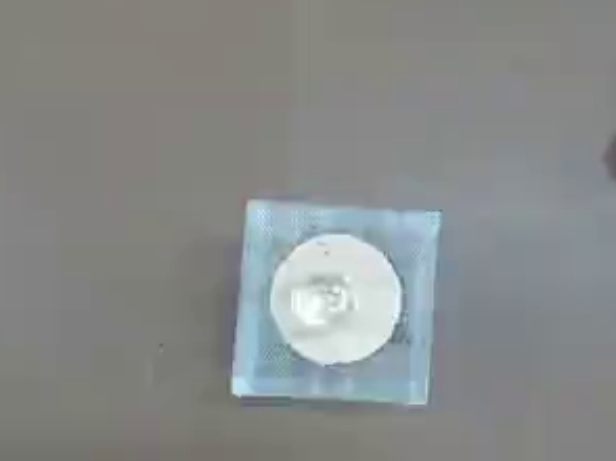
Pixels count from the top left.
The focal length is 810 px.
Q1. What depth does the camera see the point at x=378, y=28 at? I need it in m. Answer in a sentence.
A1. The camera is separated from the point at x=378, y=28 by 0.668 m.

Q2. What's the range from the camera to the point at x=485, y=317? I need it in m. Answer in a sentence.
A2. The z-distance from the camera to the point at x=485, y=317 is 0.638 m.

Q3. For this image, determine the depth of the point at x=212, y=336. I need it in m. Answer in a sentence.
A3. From the viewpoint of this photo, the point at x=212, y=336 is 0.644 m away.

